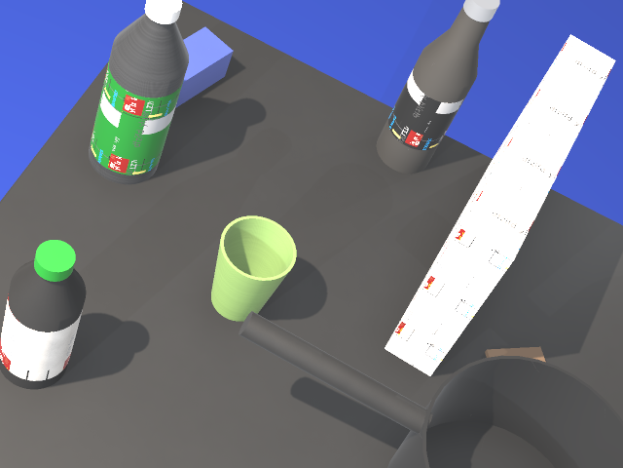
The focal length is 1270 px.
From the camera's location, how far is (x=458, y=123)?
9.083 feet

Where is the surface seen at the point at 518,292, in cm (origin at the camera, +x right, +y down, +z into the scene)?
(21.1, 5.9, 129.5)

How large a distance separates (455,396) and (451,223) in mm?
251

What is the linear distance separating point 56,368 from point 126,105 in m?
0.24

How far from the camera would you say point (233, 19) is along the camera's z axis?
9.046 ft

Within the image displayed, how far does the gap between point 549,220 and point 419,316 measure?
0.28 metres

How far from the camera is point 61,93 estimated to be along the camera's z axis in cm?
250.4

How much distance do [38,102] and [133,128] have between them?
1366mm

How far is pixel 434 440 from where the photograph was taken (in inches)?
45.64

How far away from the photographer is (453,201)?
1.34 m

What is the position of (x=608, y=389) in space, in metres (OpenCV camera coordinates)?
(0.295, 0.154, 1.255)

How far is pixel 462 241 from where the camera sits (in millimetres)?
1062

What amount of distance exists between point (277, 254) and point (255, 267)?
37 millimetres

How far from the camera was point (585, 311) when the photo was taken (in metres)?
1.30

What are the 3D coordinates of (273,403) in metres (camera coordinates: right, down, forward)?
(-0.034, 0.151, 1.139)

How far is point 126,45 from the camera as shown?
1113 millimetres

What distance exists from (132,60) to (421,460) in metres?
0.42

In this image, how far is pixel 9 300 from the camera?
100.9 cm
